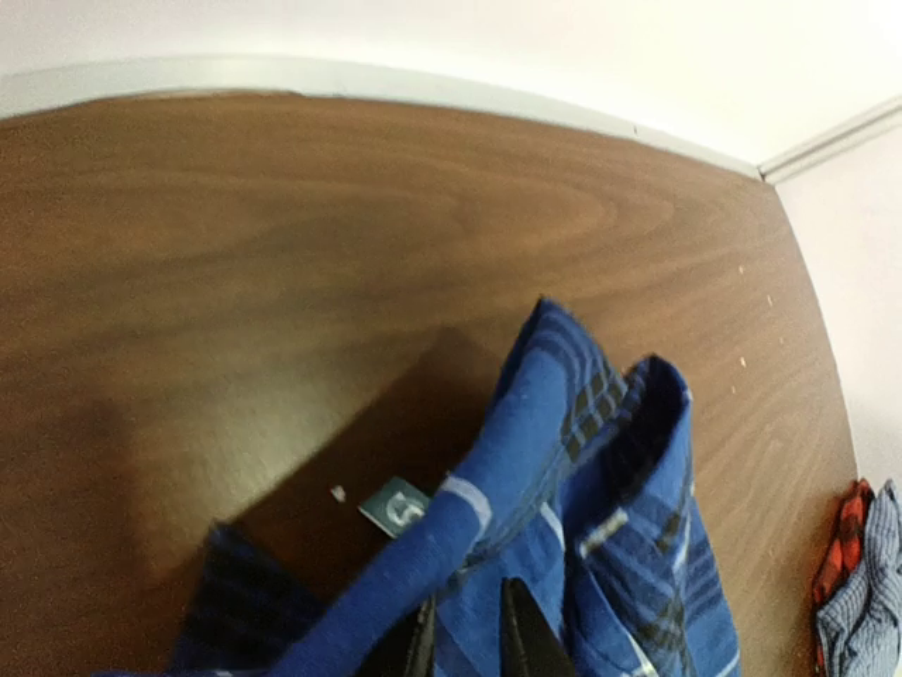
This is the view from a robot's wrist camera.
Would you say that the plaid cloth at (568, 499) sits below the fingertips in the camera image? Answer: No.
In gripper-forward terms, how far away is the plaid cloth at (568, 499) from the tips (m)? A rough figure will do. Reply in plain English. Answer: In the gripper's forward direction, the gap from the tips to the plaid cloth at (568, 499) measures 0.05 m.
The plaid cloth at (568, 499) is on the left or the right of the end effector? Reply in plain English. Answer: To reach the plaid cloth at (568, 499), the hand has to go right.
